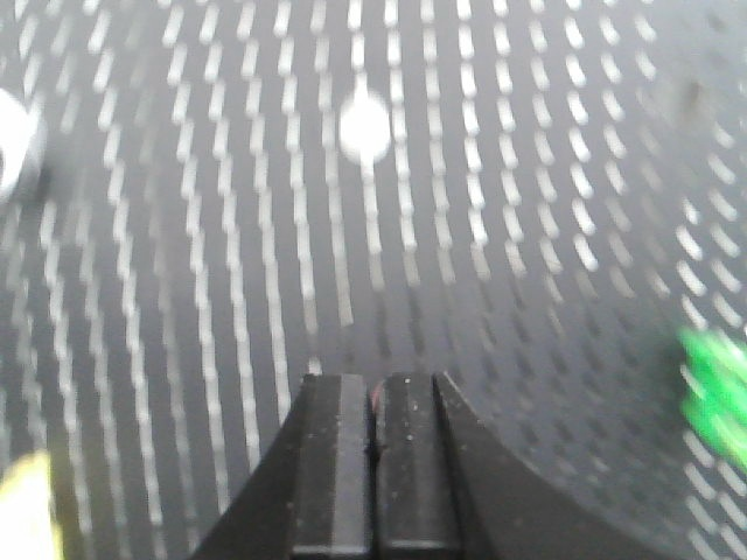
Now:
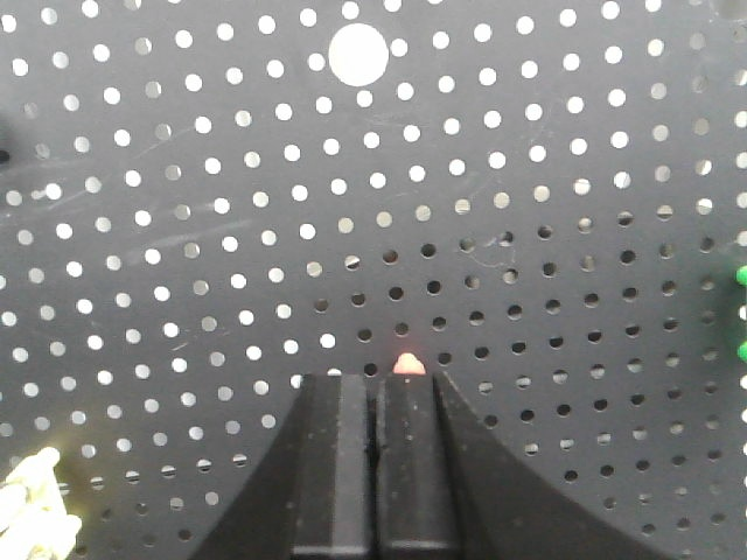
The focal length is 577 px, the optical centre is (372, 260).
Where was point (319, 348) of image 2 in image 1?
hidden
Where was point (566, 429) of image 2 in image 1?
hidden
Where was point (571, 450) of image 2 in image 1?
hidden
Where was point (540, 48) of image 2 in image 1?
[518, 139]
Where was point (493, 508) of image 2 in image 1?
on the gripper
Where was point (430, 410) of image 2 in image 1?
on the gripper
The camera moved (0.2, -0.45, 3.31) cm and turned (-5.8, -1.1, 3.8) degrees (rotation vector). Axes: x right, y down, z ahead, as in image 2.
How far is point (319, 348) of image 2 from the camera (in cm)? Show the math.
Same point in image 1: hidden, so can't triangulate
Depth by eye ≈ 24.2 cm
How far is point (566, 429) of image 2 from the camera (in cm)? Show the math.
Same point in image 1: hidden, so can't triangulate
Depth by eye ≈ 24.8 cm
